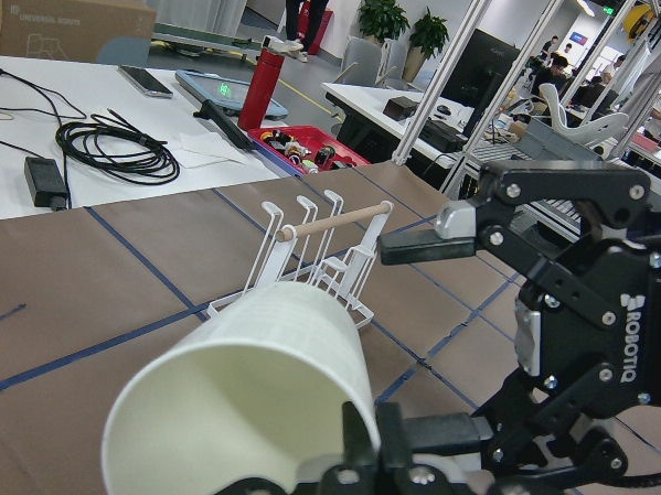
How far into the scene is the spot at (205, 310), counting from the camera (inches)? 25.9 in
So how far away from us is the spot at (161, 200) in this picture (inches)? 32.3 in
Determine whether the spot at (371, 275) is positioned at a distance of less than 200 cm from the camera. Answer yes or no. yes
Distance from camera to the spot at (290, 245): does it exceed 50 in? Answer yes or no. no
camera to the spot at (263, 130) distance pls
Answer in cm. 139.4 cm
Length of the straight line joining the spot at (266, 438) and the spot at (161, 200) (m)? 0.682 m
